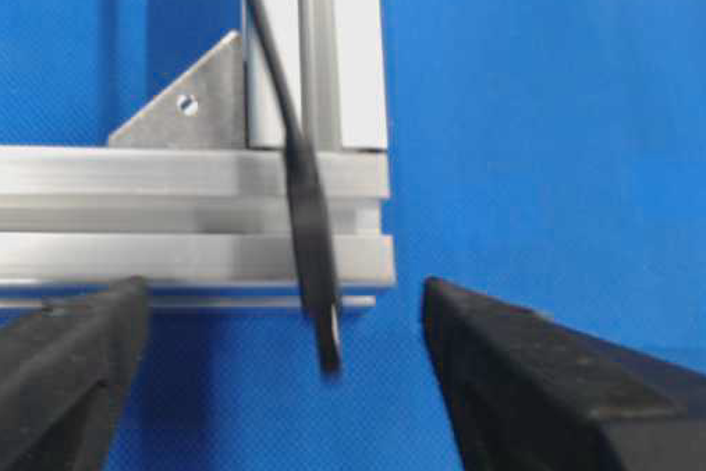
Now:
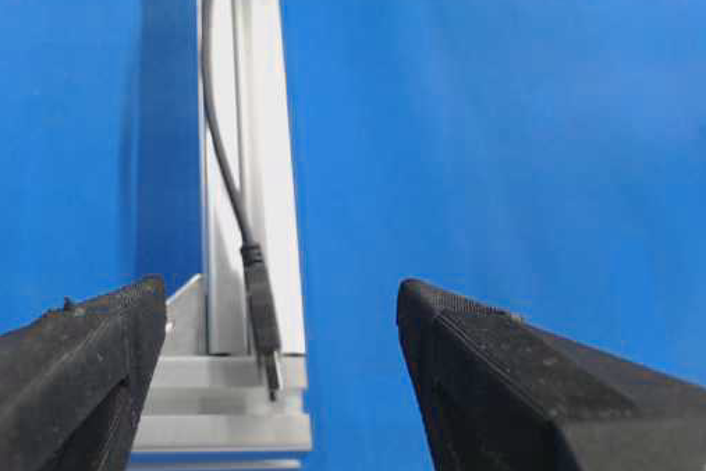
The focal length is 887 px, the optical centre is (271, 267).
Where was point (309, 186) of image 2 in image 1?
out of view
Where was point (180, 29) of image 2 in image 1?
out of view
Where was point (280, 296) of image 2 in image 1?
[352, 62]
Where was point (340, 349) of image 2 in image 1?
[433, 141]
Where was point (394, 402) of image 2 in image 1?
[507, 216]
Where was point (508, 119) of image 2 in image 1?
out of view
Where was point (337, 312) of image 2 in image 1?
[431, 90]
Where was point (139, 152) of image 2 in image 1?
out of view
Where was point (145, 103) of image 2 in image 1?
out of view
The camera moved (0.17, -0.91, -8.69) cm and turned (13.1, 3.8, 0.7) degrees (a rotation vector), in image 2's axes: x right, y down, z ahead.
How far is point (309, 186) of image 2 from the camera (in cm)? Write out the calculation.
In image 1: out of view, so can't triangulate
Depth ≈ 35.1 cm
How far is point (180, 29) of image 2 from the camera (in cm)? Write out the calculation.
In image 1: out of view, so can't triangulate
Depth ≈ 37.7 cm
